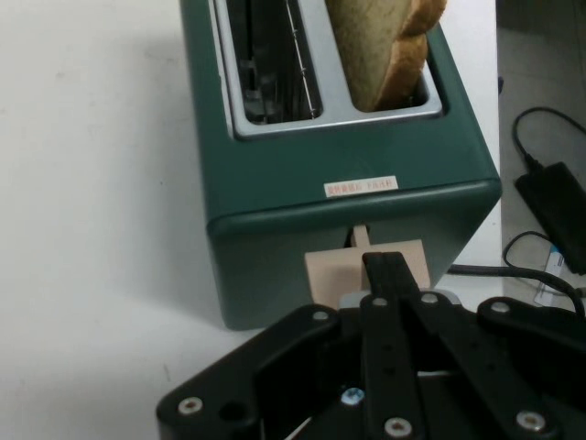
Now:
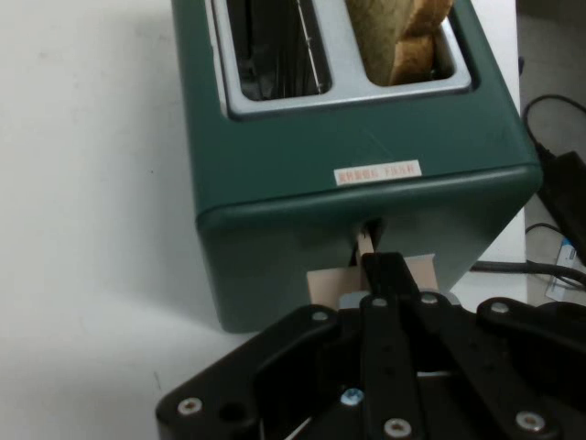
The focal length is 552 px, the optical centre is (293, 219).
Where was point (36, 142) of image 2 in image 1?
[54, 156]
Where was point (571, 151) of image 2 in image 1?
[559, 162]
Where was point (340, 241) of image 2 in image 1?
[332, 245]
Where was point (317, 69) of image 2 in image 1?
[310, 95]
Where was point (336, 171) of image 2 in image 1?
[326, 185]
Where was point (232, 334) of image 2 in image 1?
[236, 331]
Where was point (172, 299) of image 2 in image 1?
[180, 299]
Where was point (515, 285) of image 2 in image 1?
[492, 287]
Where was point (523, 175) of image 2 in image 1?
[484, 188]
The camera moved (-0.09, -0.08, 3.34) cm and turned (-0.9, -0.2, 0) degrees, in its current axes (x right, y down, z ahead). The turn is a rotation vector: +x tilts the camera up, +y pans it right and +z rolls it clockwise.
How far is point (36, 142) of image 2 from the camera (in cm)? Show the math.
In image 1: (54, 156)
Lens distortion: small
Without the rotation = (54, 156) rotated by (0.9, 0.2, 0) degrees = (56, 147)
Parallax in x = 56 - 36 = 20 px
Pixels from centre = 56 - 293 = -237 px
Depth = (focal length × move right - pixels from centre × move ahead) / parallax = (552 × (-0.09) - (-237) × 3.34) / 20 = (-49.68 - (-791.58)) / 20 = 741.9 / 20 = 37.1 cm
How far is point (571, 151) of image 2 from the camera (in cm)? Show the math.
In image 1: (559, 162)
Lens distortion: small
Without the rotation = (559, 162) rotated by (0.9, 0.2, 0) degrees = (562, 153)
Parallax in x = 562 - 571 = -9 px, too small to triangulate
Depth ≈ 105.1 cm
